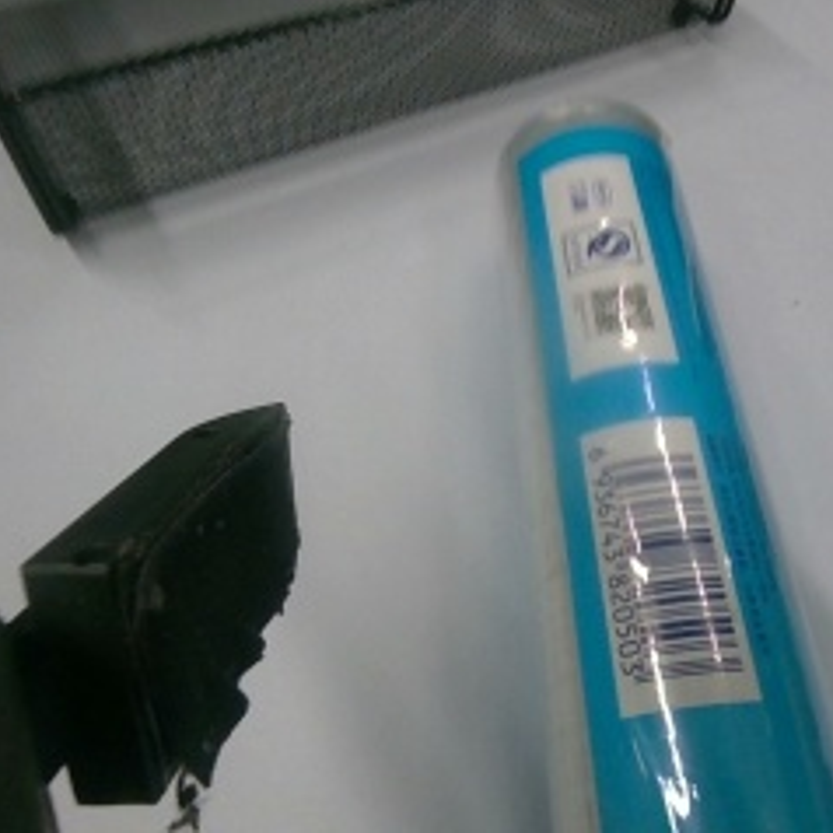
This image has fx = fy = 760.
Sanity check: how long is the barcode label at (673, 624) really?
Options: 59 mm | 37 mm | 95 mm | 23 mm
59 mm
Would you mind estimating how wide the barcode label at (673, 624) is?
Options: 12 mm | 25 mm
25 mm
From this vantage point, how far off is the barcode label at (673, 624)?
Options: 145 mm | 39 mm | 75 mm
145 mm
